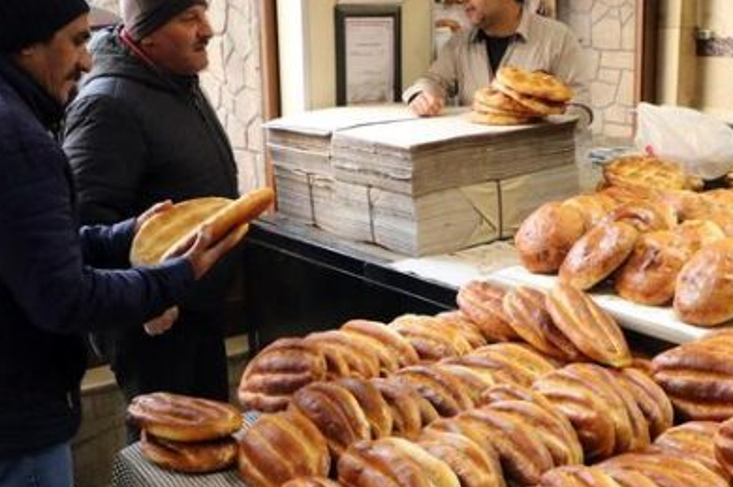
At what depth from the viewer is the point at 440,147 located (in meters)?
2.70

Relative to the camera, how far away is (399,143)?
8.75 feet

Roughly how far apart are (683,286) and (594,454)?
52 centimetres

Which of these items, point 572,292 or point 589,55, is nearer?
point 572,292

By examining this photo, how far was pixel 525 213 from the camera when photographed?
2.91 m

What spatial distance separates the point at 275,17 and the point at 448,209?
1379 millimetres

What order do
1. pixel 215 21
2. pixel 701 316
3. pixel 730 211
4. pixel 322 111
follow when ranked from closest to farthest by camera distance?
pixel 701 316 → pixel 730 211 → pixel 322 111 → pixel 215 21

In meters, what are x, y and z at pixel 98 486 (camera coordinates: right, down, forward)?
(-1.09, 0.99, 3.97)

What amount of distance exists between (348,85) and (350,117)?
418 mm

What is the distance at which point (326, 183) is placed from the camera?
9.97 feet

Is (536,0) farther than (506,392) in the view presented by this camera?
Yes

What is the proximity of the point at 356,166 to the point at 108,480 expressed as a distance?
193 centimetres

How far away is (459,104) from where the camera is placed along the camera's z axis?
3.87 metres

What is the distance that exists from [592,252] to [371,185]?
2.79 ft

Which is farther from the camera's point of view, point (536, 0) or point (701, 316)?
point (536, 0)

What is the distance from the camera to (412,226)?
8.90ft

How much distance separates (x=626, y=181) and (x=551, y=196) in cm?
25

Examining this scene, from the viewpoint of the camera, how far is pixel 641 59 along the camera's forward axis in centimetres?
704

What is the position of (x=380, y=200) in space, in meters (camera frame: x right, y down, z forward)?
(0.04, -0.12, 2.81)

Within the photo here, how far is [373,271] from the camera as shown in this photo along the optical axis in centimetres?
275

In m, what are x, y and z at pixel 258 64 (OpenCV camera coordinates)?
(-0.47, -0.78, 4.33)

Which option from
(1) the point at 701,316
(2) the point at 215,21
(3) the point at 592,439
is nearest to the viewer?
(3) the point at 592,439

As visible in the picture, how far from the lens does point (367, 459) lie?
1533 mm
